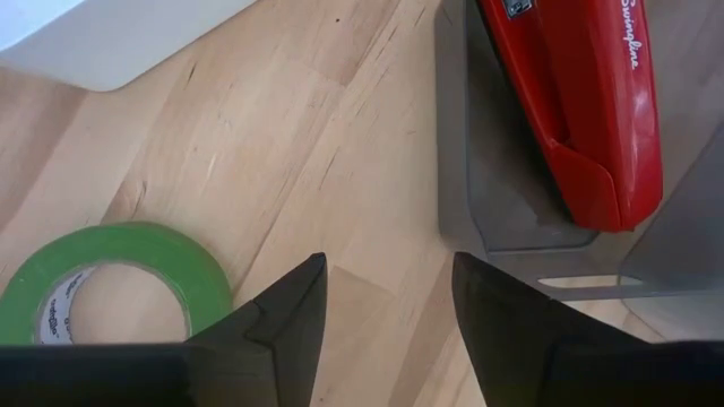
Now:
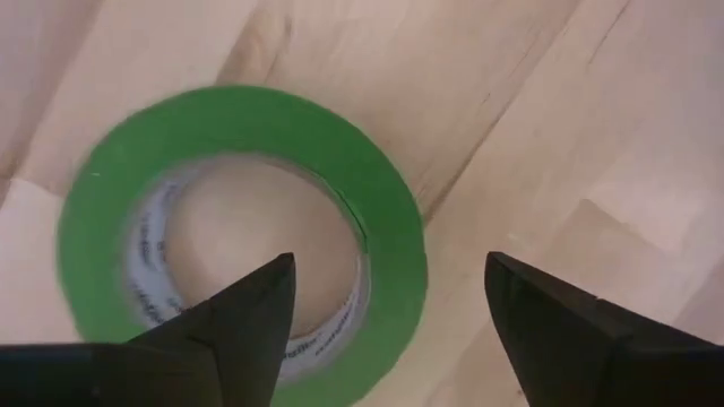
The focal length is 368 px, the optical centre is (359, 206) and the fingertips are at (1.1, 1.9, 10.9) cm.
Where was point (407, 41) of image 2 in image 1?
[213, 189]
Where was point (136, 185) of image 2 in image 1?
[46, 284]
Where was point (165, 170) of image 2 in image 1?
[64, 274]
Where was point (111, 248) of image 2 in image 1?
[27, 323]
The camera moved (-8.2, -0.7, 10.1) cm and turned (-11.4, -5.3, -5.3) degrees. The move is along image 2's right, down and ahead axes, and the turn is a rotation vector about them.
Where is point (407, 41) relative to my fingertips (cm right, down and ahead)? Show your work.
Same point in image 1: (213, 189)
Lens distortion: small
Corrected for the turn = (213, 189) rotated by (11.4, 5.3, 5.3) degrees = (253, 104)
Shift in x = 253 − 407 = -154 px
Pixels from centre = 253 − 359 = -106 px
Depth = (focal length × move right − pixels from centre × move ahead) / shift = (368 × (-8.2) − (-106) × 10.1) / (-154) = (-3017.6 − (-1070.6)) / (-154) = -1947 / (-154) = 12.6 cm
Right of the camera = (x − centre x) × depth / focal length = (407 − 359) × 12.6 / 368 = 1.6 cm
Down from the camera = (y − centre y) × depth / focal length = (41 − 206) × 12.6 / 368 = -5.6 cm
Offset = (right, down, depth) − fingertips = (1.6, -5.6, 12.6) − (1.1, 1.9, 10.9) = (0.5, -7.5, 1.7) cm
Between the fingers? no
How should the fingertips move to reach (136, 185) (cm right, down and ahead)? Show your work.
Same point in image 1: (46, 284)
Lens distortion: small, but the parallax is too slight for a reliable depth
Depth by eye ≈ 10.8 cm
Right of the camera = (x − centre x) × depth / focal length = (136 − 359) × 10.8 / 368 = -6.5 cm
Down from the camera = (y − centre y) × depth / focal length = (185 − 206) × 10.8 / 368 = -0.6 cm
Offset = (right, down, depth) − fingertips = (-6.5, -0.6, 10.8) − (1.1, 1.9, 10.9) = (-7.6, -2.5, -0.1) cm
Between the fingers? no
